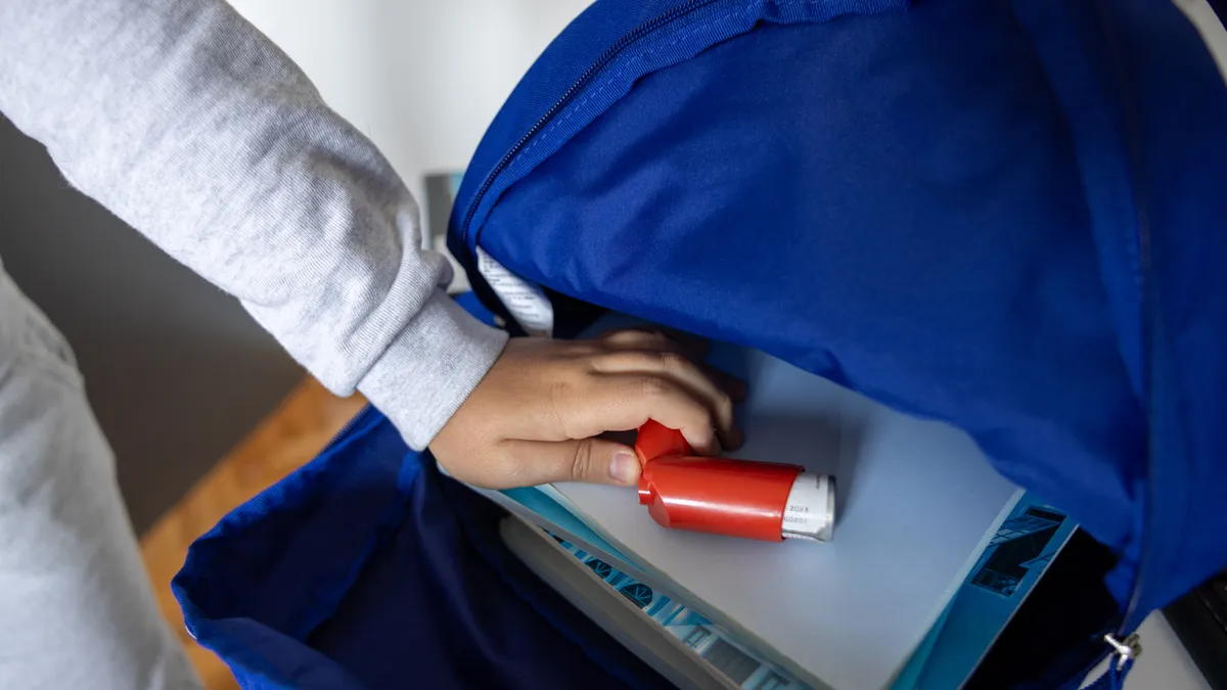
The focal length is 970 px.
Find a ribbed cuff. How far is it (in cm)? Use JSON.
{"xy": [432, 368], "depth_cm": 35.4}
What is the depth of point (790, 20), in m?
0.306
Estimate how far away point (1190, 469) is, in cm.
25.0
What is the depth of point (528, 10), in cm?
52.0
